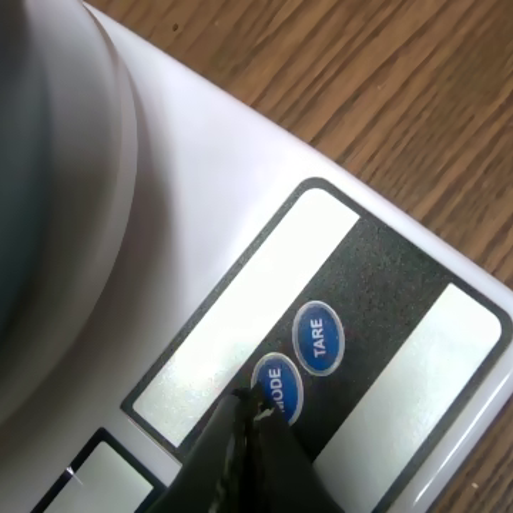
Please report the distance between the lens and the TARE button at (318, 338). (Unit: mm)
Roughly 100 mm.
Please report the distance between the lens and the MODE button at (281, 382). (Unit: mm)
Roughly 99 mm.
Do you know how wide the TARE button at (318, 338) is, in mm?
About 11 mm, judging by the image.
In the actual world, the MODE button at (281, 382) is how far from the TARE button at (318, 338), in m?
About 0.012 m.
